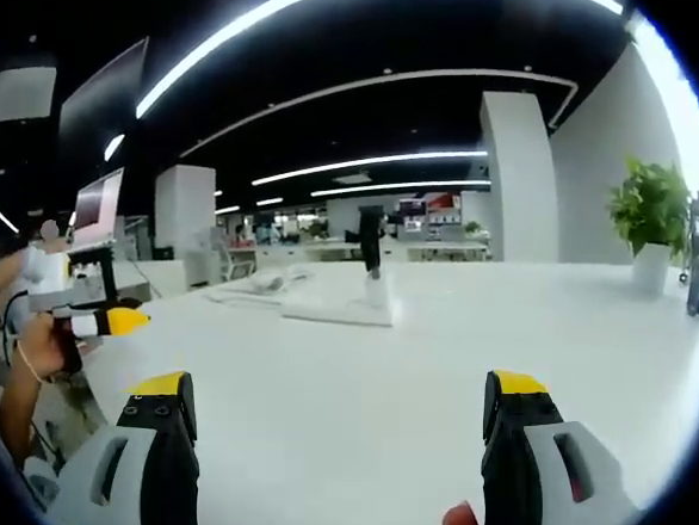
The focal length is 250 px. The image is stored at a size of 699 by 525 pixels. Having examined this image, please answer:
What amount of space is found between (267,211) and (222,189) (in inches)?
47.93

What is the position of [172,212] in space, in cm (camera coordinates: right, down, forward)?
(-315.0, -90.8, 364.5)

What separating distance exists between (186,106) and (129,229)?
329.8 centimetres

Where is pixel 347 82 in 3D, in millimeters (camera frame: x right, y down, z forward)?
(0, -2240, 2569)

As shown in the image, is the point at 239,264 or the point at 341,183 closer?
the point at 239,264

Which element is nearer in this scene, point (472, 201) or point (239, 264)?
point (239, 264)

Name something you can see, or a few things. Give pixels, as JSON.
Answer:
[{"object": "plant", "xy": [650, 209]}, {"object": "monitor", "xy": [98, 215]}]

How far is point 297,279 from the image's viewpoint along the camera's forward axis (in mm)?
767

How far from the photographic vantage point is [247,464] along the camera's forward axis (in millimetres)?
119

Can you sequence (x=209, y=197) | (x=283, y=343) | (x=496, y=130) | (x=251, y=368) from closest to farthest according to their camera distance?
(x=251, y=368) < (x=283, y=343) < (x=496, y=130) < (x=209, y=197)

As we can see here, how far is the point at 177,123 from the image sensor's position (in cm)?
271.6

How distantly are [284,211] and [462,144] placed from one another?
3.760 m

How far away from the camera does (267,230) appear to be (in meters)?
4.639

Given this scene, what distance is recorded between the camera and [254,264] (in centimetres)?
320.6

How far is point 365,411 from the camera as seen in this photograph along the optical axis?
18.8 cm

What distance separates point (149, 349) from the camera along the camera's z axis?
0.276 meters

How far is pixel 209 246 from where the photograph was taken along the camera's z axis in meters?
3.581

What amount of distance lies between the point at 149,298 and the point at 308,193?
13.122 ft
